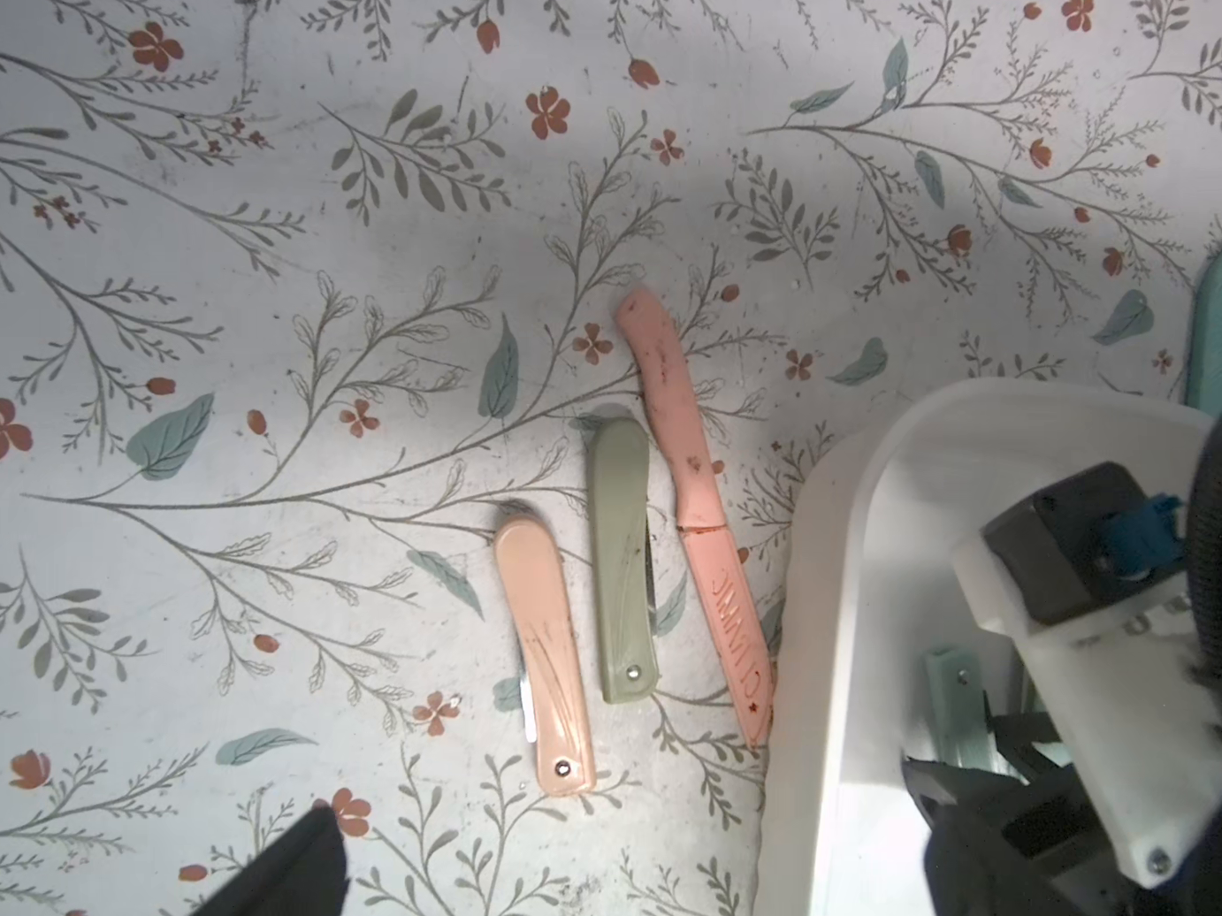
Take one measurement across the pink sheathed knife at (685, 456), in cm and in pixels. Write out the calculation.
Real size ≈ 16.9 cm
Edge pixels: (636, 290), (767, 730)
Apparent size = √((767 - 636)² + (730 - 290)²) = 459 px
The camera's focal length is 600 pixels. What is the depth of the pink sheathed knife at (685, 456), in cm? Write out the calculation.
Distance from the camera = focal length × real size / apparent size = 600 × 16.9 / 459 = 22.1 cm
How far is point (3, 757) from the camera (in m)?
0.195
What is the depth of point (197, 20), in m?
0.198
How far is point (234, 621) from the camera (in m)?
0.207
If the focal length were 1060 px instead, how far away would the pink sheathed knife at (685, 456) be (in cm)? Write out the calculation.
Distance from the camera = focal length × real size / apparent size = 1060 × 16.9 / 459 = 39.0 cm
